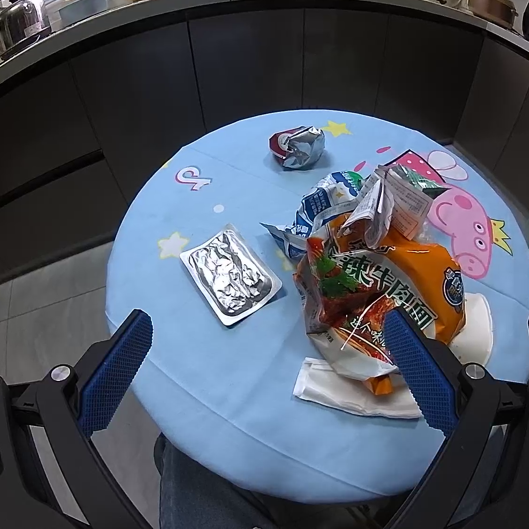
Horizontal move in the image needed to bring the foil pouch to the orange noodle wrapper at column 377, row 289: right.
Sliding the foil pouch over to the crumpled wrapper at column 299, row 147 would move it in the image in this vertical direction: up.
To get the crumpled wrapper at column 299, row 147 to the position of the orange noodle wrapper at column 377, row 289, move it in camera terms 1.7 inches to the right, 6.3 inches down and 6.6 inches back.
